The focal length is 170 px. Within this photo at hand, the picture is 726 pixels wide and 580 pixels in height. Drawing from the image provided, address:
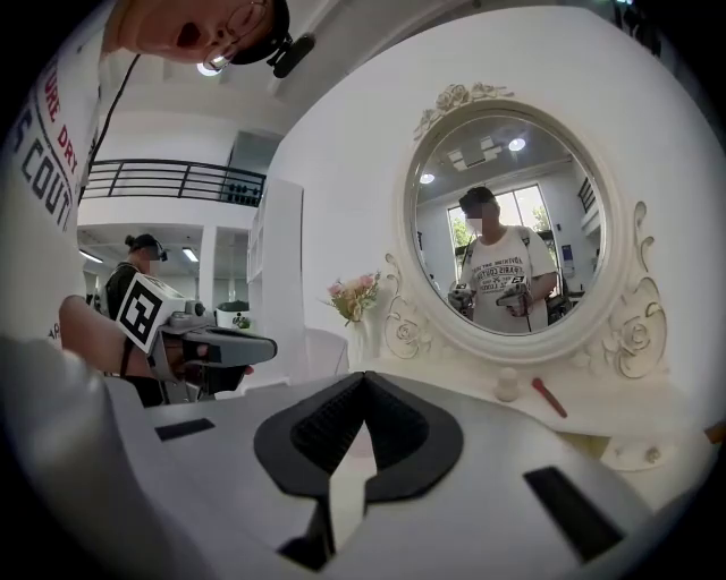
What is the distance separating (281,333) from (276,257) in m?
0.481

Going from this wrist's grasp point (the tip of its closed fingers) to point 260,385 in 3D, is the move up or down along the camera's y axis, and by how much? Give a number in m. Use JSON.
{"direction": "down", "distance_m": 0.532}

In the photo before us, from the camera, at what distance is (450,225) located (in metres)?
0.401

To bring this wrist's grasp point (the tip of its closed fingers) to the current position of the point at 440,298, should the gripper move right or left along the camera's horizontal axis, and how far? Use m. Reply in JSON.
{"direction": "right", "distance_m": 0.196}

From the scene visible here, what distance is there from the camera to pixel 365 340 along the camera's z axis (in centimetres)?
53.1

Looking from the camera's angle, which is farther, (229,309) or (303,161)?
(229,309)

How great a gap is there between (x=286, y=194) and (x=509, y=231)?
1296mm

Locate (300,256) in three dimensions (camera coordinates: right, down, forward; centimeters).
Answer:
(-43.8, -21.9, 111.8)

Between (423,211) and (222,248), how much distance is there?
181.42 inches

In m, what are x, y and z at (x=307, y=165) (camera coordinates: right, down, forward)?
(-0.431, -0.942, 1.117)

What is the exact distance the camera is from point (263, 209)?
45.96 inches

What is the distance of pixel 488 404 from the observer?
0.230 m

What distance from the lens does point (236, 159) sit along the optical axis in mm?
3120

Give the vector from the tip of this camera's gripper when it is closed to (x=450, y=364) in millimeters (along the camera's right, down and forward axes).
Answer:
(213, 128, 257)

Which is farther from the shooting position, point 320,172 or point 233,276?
point 233,276

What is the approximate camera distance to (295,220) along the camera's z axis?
111.4 cm

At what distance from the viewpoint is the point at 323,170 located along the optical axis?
0.899m

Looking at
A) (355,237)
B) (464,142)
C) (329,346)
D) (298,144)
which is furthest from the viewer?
(298,144)

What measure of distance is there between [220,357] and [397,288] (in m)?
0.425

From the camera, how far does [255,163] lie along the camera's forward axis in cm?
343.7

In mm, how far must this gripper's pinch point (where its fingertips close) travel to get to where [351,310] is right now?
397

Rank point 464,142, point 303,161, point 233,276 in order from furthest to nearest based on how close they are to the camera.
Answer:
point 233,276
point 303,161
point 464,142

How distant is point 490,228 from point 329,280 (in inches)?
26.08

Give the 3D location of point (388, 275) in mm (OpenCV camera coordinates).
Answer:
(72, -38, 503)

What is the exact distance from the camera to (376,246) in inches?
21.93

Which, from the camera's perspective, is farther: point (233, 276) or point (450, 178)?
point (233, 276)

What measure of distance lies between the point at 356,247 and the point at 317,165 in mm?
803
